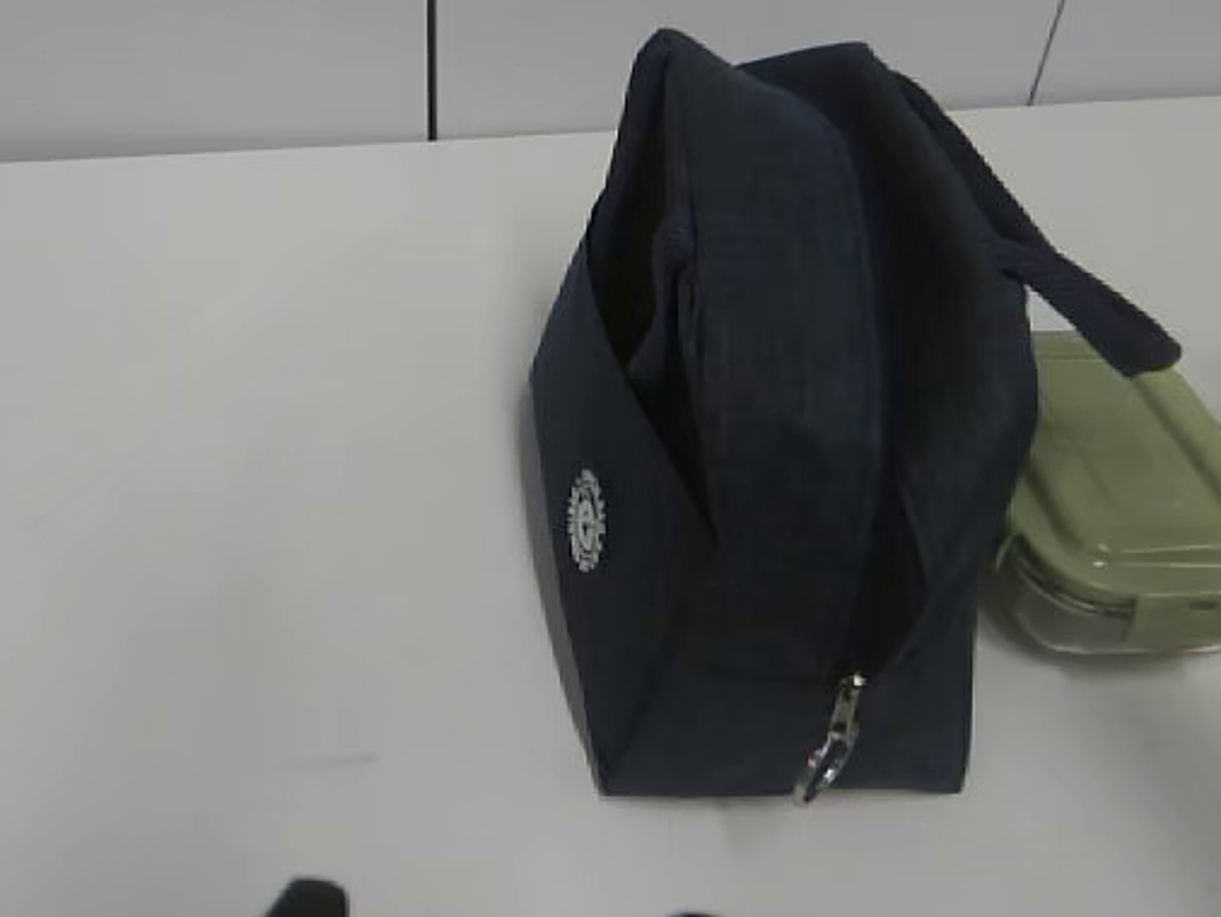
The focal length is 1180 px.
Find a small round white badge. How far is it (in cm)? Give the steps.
Location: (585, 510)
Edge pixels: (586, 469), (586, 573)
Size in pixels = 573 − 469 = 104 px
Real size ≈ 3.5 cm
Depth = focal length × real size ÷ size in pixels = 1180 × 3.5 ÷ 104 = 39.7 cm
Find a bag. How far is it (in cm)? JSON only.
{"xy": [783, 387], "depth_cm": 32.4}
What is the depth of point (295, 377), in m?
0.54
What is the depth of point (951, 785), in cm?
39.1
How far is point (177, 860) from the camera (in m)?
0.37
